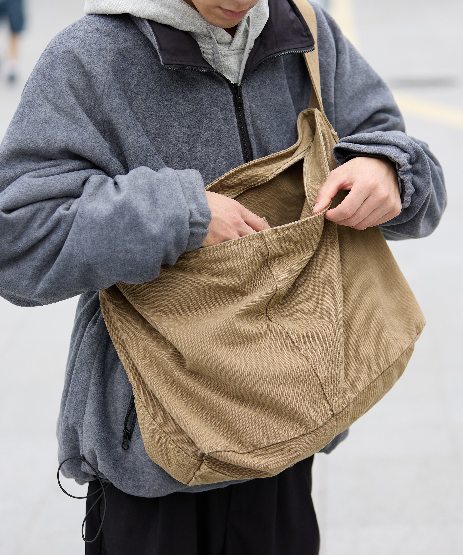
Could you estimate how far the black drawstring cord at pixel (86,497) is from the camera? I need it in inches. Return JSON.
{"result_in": 64.5}
